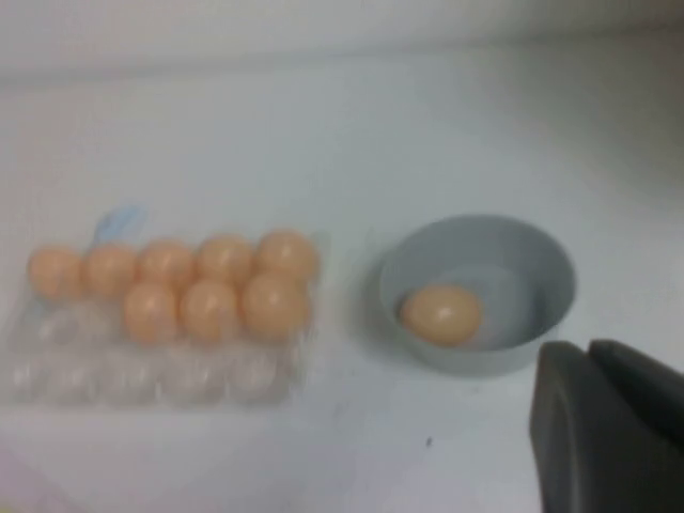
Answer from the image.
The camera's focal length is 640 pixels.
Prompt: So how far away from us is the egg at pixel (442, 314) in this picture?
1: 20.0 cm
2: 40.1 cm
Response: 2

Prompt: So how far away from us is the grey bowl in this picture?
1: 70.9 cm
2: 44.5 cm
Response: 2

Prompt: What would you say the width of the egg at pixel (442, 314) is?
1: 4.6 cm
2: 2.2 cm
Response: 1

Prompt: How broad is the grey bowl?
1: 12.2 cm
2: 5.7 cm
Response: 1

